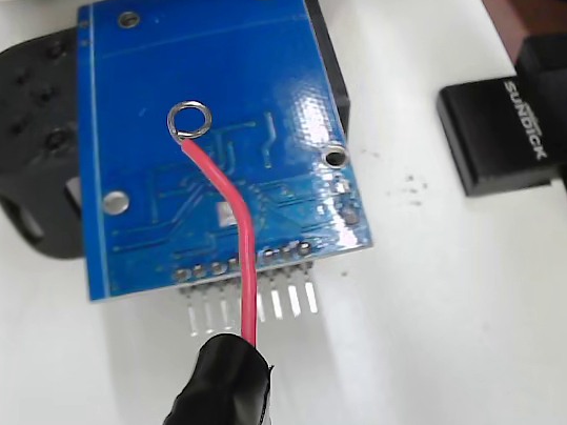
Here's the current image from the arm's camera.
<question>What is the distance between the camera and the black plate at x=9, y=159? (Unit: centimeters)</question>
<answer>23.8 cm.</answer>
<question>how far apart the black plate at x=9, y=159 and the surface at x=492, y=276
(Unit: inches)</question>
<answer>7.6 in.</answer>
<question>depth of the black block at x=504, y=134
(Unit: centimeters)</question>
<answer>30.0 cm.</answer>
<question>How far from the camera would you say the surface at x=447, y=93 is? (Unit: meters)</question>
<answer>0.311 m.</answer>
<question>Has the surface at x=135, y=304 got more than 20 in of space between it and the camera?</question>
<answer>No.</answer>
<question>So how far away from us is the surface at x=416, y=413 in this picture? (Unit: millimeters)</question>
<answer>262 mm.</answer>
